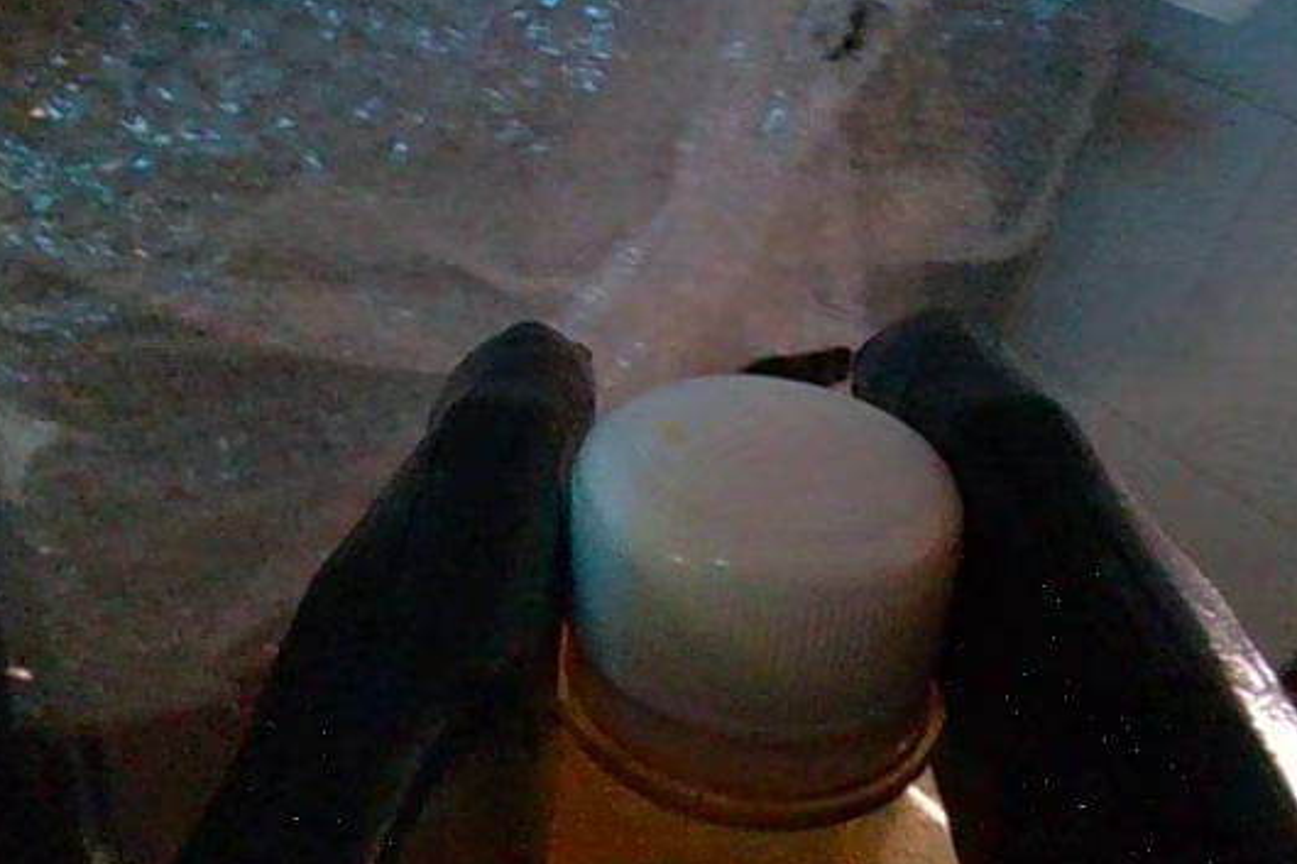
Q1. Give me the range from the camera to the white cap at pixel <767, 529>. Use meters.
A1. Depth: 0.064 m.

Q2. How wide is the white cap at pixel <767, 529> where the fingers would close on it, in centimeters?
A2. 2.5 cm, roughly.

